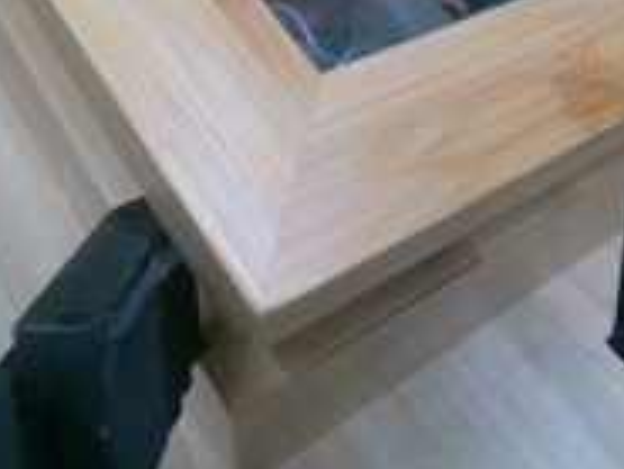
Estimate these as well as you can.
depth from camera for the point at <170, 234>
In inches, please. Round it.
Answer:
3 inches
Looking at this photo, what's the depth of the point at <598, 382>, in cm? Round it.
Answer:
19 centimeters
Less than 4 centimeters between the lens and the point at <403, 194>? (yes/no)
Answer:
No
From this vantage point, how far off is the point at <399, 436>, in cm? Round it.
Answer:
18 centimeters
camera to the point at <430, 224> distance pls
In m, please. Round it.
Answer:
0.08 meters
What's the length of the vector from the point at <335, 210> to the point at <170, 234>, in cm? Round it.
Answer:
2 centimeters
